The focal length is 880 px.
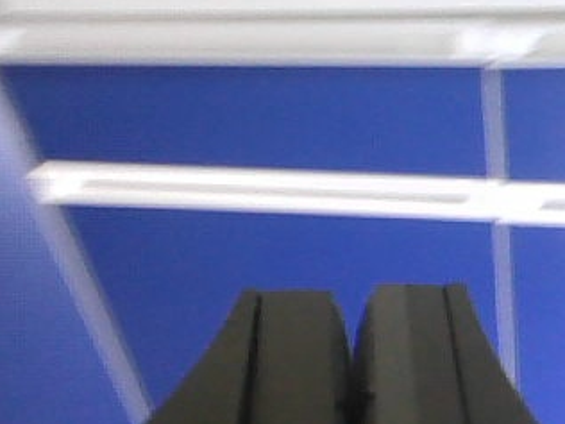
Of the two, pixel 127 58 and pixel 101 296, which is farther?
pixel 101 296

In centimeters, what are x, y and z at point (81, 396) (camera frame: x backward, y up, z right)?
(-91.6, -18.1, -19.8)

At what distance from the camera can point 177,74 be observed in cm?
66.6

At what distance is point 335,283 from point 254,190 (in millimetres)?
119

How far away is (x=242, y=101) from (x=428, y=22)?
171 millimetres

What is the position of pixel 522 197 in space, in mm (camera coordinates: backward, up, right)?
(-647, 10, 181)

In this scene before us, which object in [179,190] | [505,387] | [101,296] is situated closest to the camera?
[505,387]

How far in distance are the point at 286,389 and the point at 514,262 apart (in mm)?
625

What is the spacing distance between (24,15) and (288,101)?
0.209m

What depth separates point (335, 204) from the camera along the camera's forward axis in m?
0.713

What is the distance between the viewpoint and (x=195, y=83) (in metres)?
0.667

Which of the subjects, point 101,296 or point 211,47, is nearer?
point 211,47

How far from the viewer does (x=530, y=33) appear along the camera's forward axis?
21.52 inches

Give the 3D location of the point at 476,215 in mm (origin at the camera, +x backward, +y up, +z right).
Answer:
(-673, -3, 151)

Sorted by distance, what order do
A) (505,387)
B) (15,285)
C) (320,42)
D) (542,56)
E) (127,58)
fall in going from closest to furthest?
1. (505,387)
2. (542,56)
3. (320,42)
4. (127,58)
5. (15,285)

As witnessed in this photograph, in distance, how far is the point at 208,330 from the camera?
0.889 metres

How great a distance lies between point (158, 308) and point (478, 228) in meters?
0.348

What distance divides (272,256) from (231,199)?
7.0cm

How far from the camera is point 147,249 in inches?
32.36

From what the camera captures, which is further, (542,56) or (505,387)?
(542,56)

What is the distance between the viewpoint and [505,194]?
2.131ft

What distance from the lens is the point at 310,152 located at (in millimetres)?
683

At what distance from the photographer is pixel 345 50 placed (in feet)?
1.959
